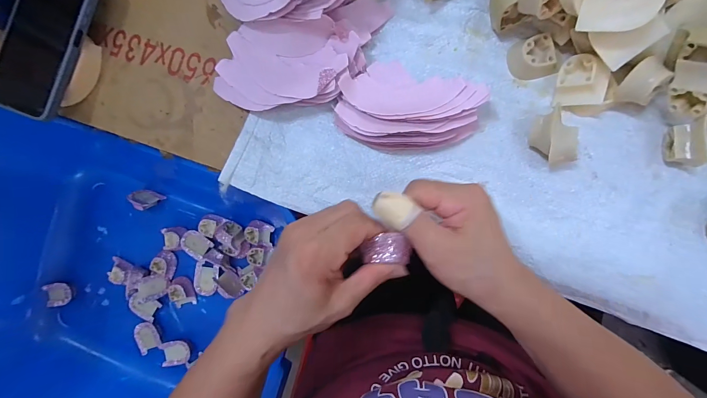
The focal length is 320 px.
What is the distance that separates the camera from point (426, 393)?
0.218 metres

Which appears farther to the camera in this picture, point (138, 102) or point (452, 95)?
point (138, 102)

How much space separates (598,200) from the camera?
31.7 cm

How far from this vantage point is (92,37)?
356 millimetres

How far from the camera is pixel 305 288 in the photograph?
21.0 centimetres

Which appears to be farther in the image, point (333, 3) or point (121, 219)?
point (121, 219)

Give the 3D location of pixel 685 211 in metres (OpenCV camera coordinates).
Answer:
(0.323, 0.012, 0.308)

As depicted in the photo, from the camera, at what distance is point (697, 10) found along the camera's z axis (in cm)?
27.2

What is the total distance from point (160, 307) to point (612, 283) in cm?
68.8

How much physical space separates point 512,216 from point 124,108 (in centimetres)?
43.9

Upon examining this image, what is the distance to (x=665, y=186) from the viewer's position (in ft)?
1.016

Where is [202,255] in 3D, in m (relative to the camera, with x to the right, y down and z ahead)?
(-0.272, 0.103, 0.575)

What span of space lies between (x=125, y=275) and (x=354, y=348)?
1.535 ft

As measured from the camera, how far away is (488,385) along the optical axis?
262mm

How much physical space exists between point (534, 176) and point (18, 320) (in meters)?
0.891

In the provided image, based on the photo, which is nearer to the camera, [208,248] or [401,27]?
[401,27]

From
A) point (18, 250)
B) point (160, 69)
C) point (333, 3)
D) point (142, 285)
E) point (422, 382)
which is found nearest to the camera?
point (422, 382)

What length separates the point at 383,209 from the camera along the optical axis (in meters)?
0.223

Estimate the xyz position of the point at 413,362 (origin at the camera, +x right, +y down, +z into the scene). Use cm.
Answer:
(5.8, 15.7, 30.6)

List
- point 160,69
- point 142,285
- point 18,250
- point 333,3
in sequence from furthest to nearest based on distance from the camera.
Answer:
point 18,250
point 142,285
point 160,69
point 333,3

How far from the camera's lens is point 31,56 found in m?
0.398

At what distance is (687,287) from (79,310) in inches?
36.60

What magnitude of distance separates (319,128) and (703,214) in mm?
388
